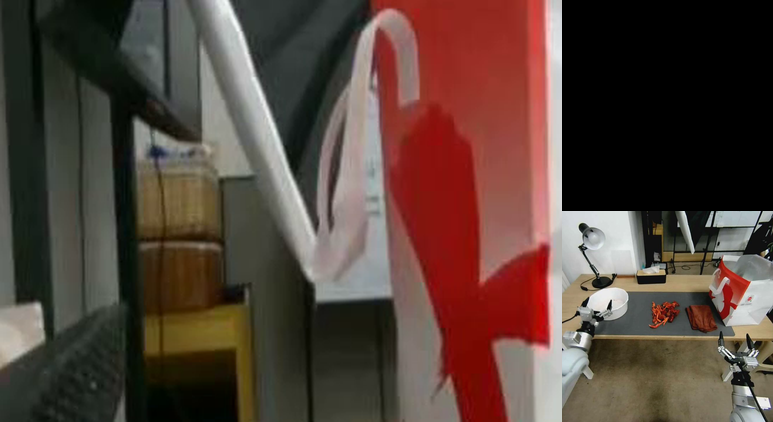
From where the picture was taken, point (168, 133) is about 162.2 cm away.
Measured point to point, point (168, 133) and point (505, 153) are 137.4 cm apart.
The direct distance between point (374, 374) and point (27, 294) works out to 189.2 cm.
Point (505, 153) is at a depth of 29.7 cm.
A string stretched from point (303, 375) to point (372, 73) would measure 241.9 cm.
Comparing how far point (411, 339) and point (374, 374) are from the camera, the nearer is point (411, 339).
Judging by eye, point (27, 294) is 102.2 cm from the camera.
